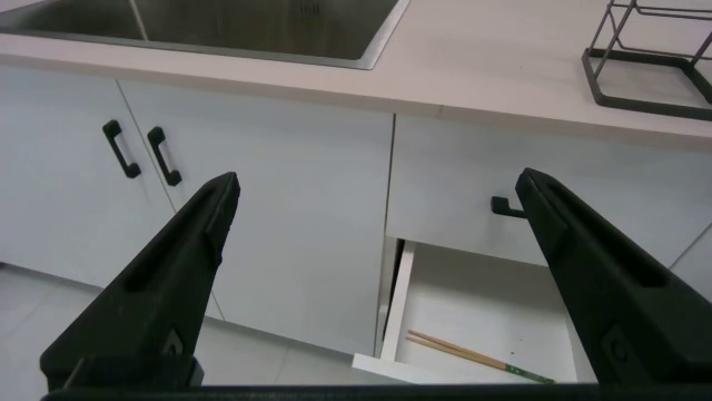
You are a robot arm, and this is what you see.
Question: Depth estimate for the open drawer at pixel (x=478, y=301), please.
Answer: 68.4 centimetres

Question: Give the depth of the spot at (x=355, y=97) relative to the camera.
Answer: 41.1 centimetres

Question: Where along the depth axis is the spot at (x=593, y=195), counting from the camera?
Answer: 43.6 centimetres

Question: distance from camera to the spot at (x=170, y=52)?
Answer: 50.8 centimetres

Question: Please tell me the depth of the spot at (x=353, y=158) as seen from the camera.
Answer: 48.7 centimetres

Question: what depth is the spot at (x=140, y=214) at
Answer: 70.7 centimetres

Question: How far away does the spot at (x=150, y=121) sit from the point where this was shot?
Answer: 54.0 centimetres

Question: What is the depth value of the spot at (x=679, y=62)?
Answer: 46.0 centimetres

